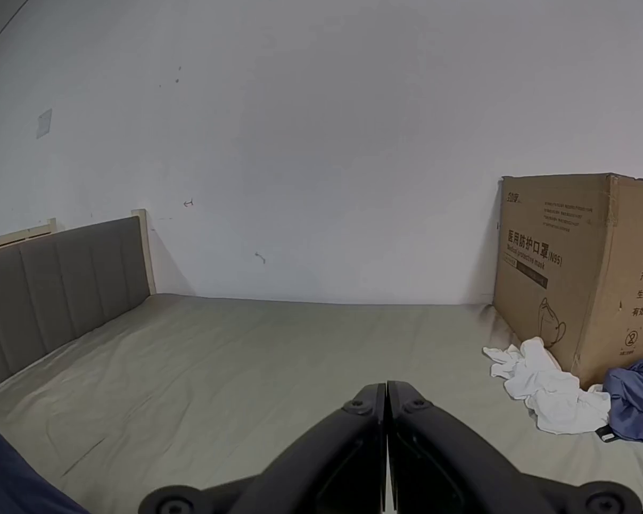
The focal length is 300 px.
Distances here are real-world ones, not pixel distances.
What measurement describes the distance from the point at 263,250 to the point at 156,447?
844 millimetres

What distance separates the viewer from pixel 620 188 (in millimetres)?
355

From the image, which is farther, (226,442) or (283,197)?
(283,197)

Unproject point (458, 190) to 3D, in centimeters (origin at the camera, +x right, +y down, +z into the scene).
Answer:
(48.6, -24.3, 99.2)

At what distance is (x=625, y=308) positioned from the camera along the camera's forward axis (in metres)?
0.39

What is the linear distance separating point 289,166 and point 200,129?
44.1 cm

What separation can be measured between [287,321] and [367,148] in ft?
2.17

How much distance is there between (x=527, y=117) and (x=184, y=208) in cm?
143.6

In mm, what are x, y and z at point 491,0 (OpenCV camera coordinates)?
(600, -1041, 775)

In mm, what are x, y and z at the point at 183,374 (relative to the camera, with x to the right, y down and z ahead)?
(-362, 290, 699)

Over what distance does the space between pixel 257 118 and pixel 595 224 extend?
1.14 m

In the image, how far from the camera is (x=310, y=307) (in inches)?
43.69

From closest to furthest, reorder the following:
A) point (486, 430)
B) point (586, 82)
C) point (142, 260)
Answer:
point (486, 430) < point (586, 82) < point (142, 260)

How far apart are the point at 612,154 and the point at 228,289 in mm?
1742

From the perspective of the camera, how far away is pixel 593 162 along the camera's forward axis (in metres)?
0.82

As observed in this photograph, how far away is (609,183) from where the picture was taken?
0.36m

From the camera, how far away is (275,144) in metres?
1.10

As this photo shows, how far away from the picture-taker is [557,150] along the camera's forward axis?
860 millimetres

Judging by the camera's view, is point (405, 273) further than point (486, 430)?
Yes

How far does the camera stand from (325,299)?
119.4 cm

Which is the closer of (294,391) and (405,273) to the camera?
(294,391)

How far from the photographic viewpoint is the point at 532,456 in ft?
1.15

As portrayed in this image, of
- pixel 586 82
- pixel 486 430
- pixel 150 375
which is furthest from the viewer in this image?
pixel 586 82
